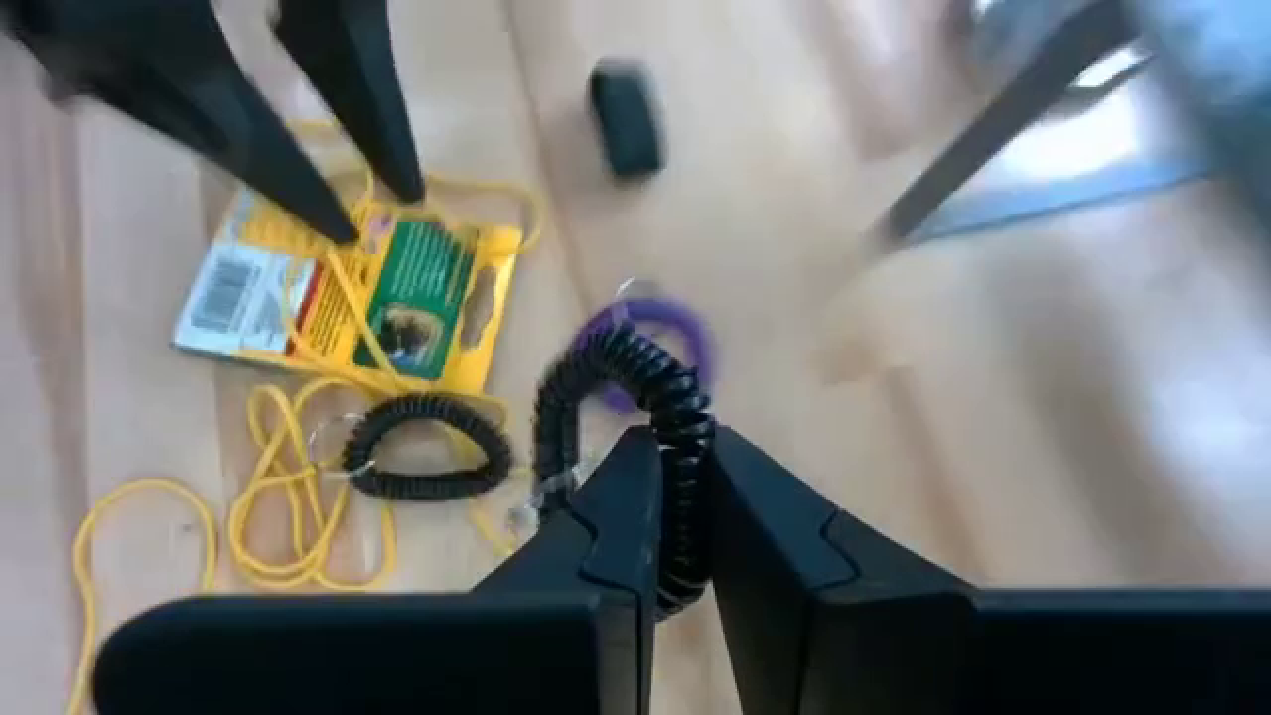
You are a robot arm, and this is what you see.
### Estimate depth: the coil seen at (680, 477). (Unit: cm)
roughly 9.6 centimetres

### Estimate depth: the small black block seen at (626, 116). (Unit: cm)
roughly 26.2 centimetres

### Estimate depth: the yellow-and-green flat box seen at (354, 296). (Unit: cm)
roughly 23.9 centimetres

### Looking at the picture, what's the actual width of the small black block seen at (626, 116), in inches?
roughly 1.0 inches

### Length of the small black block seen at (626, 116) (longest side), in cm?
roughly 5.2 centimetres

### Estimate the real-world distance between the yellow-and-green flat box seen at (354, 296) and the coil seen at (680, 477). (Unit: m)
roughly 0.185 metres

